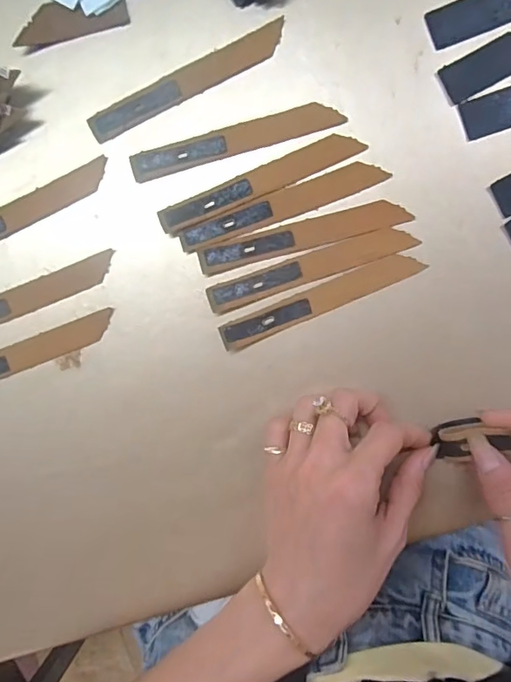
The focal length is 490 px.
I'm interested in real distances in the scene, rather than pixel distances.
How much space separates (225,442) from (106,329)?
9.9 cm

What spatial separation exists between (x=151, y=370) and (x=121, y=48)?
0.628ft

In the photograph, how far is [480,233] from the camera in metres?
0.28

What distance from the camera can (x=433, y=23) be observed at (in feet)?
0.90

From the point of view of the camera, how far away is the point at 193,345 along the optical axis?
30.1cm

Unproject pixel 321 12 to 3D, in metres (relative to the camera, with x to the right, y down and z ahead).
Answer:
(0.038, -0.190, 0.277)

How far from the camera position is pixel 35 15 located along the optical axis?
0.28 meters

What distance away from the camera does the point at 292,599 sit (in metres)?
0.25

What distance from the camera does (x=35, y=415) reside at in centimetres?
31.3

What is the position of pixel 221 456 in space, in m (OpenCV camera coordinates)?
(-0.020, 0.070, 0.302)

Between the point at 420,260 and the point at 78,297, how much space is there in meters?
0.21

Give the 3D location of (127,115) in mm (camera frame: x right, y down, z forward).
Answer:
(-75, -133, 289)

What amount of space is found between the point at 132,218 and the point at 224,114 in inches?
3.21

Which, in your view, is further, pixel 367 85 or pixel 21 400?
pixel 21 400

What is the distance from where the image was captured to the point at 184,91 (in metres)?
0.29

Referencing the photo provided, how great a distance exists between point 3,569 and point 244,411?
0.611 feet

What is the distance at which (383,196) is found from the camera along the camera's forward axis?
11.13 inches

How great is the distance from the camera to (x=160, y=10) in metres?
0.28

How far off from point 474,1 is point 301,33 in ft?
0.34
